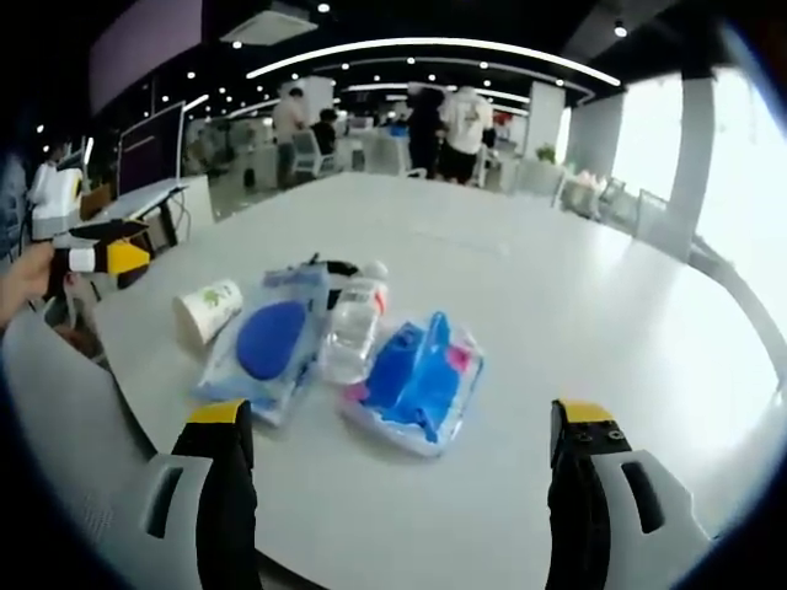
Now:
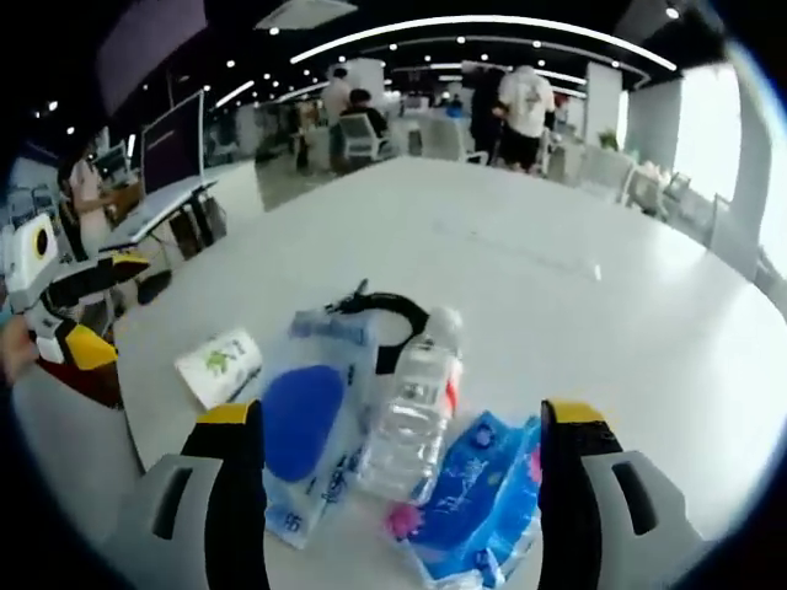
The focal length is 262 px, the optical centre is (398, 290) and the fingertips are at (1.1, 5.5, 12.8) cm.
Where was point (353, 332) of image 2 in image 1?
[311, 278]
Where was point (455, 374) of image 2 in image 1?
[382, 291]
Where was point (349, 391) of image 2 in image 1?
[310, 315]
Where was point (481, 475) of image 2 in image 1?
[405, 356]
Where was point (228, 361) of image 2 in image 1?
[219, 299]
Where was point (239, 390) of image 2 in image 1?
[225, 324]
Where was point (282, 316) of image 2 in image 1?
[255, 277]
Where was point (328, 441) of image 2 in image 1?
[295, 349]
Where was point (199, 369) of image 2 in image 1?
[199, 301]
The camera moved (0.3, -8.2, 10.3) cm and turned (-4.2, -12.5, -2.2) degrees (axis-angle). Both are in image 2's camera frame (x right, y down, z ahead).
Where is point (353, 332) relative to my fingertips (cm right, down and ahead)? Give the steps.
Same point in image 1: (311, 278)
Lens distortion: small
With the camera's turn undone = (311, 278) rotated by (4.2, 12.5, 2.2) degrees = (372, 257)
Parallax in y = 257 − 332 = -75 px
Pixels from centre = 257 − 290 = -33 px
Depth = (focal length × move down − pixels from centre × move ahead) / parallax = (262 × (-8.2) − (-33) × 10.3) / (-75) = (-2148.4 − (-339.9)) / (-75) = -1808.5 / (-75) = 24.1 cm
Right of the camera ≈ -4.3 cm
Down from the camera ≈ 4.0 cm
Offset = (right, down, depth) − fingertips = (-4.3, 4.0, 24.1) − (1.1, 5.5, 12.8) = (-5.4, -1.5, 11.3) cm
Would closing now pinch that exact spot? no
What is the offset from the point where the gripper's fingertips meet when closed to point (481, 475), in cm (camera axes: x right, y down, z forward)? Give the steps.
Same point in image 1: (405, 356)
Lens distortion: too large to triangulate
Estimated depth ≈ 14.8 cm
Right of the camera ≈ 6.0 cm
Down from the camera ≈ 13.5 cm
Offset = (right, down, depth) − fingertips = (6.0, 13.5, 14.8) − (1.1, 5.5, 12.8) = (4.9, 8.0, 2.0) cm
Would closing now pinch that exact spot? no
